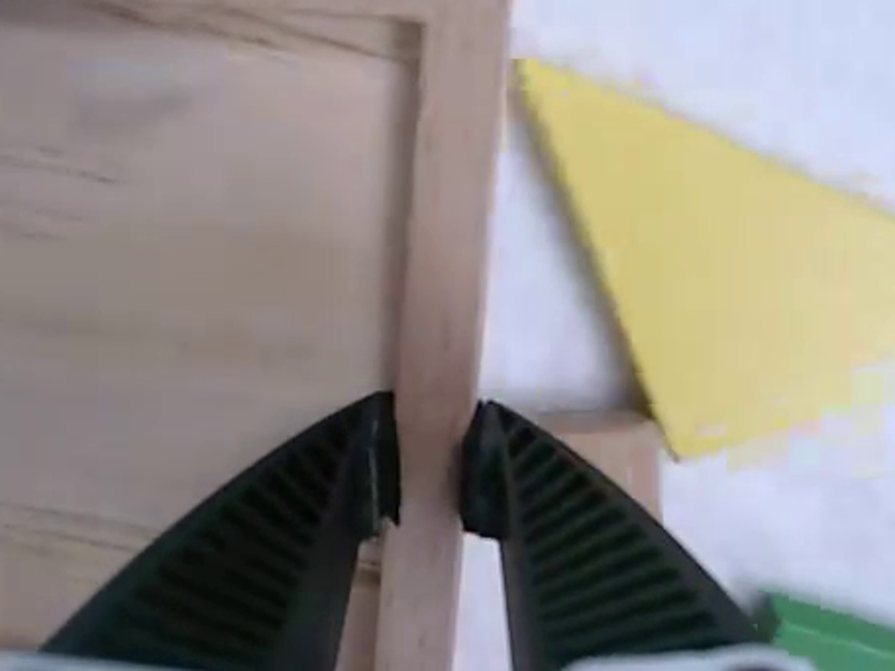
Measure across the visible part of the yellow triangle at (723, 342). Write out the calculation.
True size ≈ 4.5 cm
Endpoints: (674, 453), (799, 172)
Size in the image = √((799 − 674)² + (453 − 172)²) = 308 px
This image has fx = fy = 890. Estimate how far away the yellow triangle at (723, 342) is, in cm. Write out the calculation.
Distance from the camera = focal length × true size / size in the image = 890 × 4.5 / 308 = 13.0 cm
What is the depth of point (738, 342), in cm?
13.2
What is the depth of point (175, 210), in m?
0.13
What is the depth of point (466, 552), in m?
0.15
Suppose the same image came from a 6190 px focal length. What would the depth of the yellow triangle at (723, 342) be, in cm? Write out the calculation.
Distance from the camera = focal length × true size / size in the image = 6190 × 4.5 / 308 = 90.4 cm
